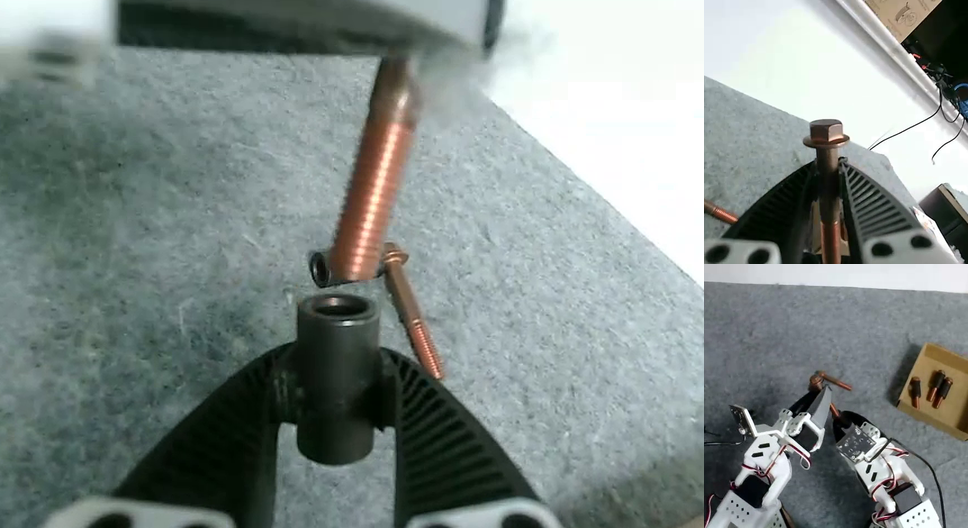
Which one is closer to the lens, the spot at [296, 219] or the black sleeve at pixel [336, 385], in this image?
Answer:
black sleeve at pixel [336, 385]
Which one is closer to the lens, the spot at [170, 70] or the spot at [44, 444], in this image?
Answer:
spot at [44, 444]
Which one is closer to the lens, the spot at [568, 48] or the spot at [584, 485], in this image?
Answer:
spot at [584, 485]
Which one is closer to the lens, the spot at [515, 37] or the spot at [344, 478], in this image?
Answer:
spot at [344, 478]
How far is it from the black sleeve at pixel [336, 385] over to the spot at [515, 37]? Answer in centimeters.
Answer:
41.9
